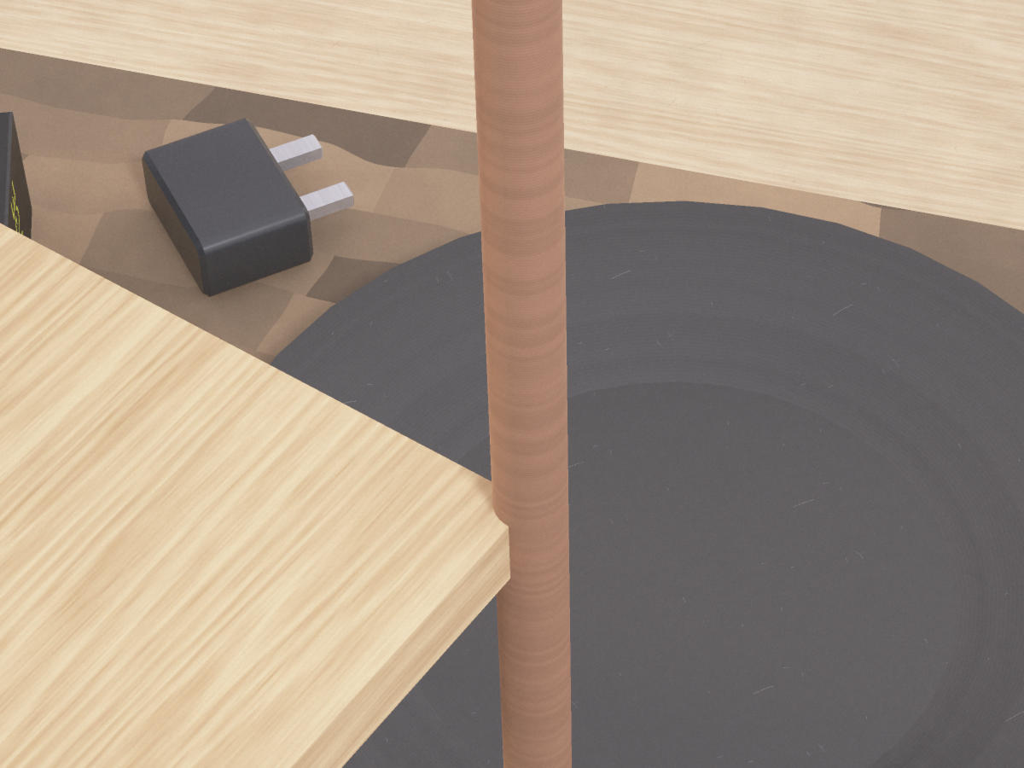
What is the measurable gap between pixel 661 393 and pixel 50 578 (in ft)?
1.27

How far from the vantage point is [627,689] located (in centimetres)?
71.6

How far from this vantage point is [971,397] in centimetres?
76.6

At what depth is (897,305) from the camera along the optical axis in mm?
784

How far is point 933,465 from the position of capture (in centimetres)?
75.9

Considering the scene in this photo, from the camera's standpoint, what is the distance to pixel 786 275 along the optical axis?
794 millimetres

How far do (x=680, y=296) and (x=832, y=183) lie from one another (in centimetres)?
93.6

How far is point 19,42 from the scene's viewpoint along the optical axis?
5.954ft

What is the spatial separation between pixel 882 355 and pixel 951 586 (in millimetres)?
74

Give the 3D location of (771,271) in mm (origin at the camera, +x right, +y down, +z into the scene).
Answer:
(70, -30, 795)

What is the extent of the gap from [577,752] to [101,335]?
0.955 feet

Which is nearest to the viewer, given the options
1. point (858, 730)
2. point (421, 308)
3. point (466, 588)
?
point (466, 588)

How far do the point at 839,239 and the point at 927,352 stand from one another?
42 millimetres

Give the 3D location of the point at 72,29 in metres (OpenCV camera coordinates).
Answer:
(-0.273, -0.220, 1.822)

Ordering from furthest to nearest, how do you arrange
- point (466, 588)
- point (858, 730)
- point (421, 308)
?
point (421, 308) > point (858, 730) > point (466, 588)

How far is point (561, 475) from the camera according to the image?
0.41 metres

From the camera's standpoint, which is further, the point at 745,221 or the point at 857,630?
the point at 745,221

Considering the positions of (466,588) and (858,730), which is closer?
(466,588)

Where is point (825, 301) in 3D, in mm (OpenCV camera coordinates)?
(84, -22, 789)

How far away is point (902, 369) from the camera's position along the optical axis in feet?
2.54

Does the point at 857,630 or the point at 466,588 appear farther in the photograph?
the point at 857,630

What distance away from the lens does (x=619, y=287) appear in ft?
2.61

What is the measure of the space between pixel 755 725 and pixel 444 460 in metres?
0.30
